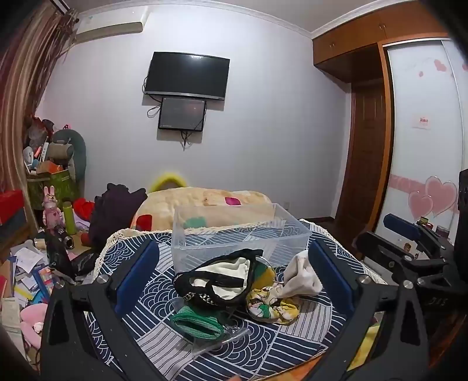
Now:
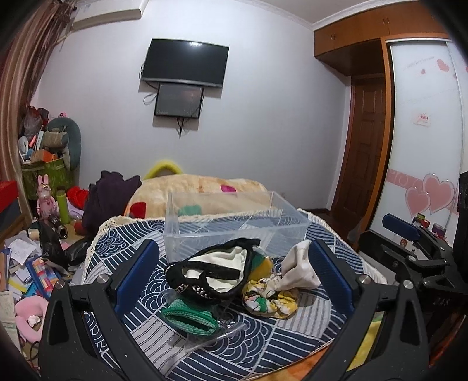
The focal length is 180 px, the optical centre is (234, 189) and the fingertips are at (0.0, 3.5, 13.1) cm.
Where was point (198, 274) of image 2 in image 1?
[205, 283]
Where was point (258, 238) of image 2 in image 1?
[261, 249]
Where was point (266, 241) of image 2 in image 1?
[269, 251]
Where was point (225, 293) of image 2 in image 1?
[230, 300]
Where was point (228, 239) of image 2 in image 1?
[232, 250]
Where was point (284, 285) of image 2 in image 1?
[286, 292]
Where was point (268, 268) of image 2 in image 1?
[271, 276]
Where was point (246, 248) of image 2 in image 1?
[249, 259]
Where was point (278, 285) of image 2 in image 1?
[281, 293]
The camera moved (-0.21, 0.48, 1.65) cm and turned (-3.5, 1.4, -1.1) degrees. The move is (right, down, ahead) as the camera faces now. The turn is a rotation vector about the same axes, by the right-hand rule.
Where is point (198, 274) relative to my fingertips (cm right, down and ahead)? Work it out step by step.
Match in image 1: (205, 283)
Lens distortion: too large to triangulate
Depth by eye ≈ 18.3 cm
Right of the camera ≈ -4.0 cm
Down from the camera ≈ 9.5 cm
Offset = (right, down, depth) - fingertips = (-4.0, 9.5, 18.3) - (0.0, 3.5, 13.1) = (-4.0, 6.0, 5.2) cm
Between the fingers? no
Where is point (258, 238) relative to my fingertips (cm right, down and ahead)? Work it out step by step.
Match in image 1: (261, 249)
Lens distortion: small
Corrected for the turn = (261, 249) rotated by (3.5, -1.4, 1.1) degrees = (255, 237)
Shift in x = 255 - 258 = -3 px, too small to triangulate
Depth by eye ≈ 28.3 cm
Right of the camera ≈ 3.8 cm
Down from the camera ≈ 7.9 cm
Offset = (right, down, depth) - fingertips = (3.8, 7.9, 28.3) - (0.0, 3.5, 13.1) = (3.8, 4.4, 15.2) cm
Between the fingers? no
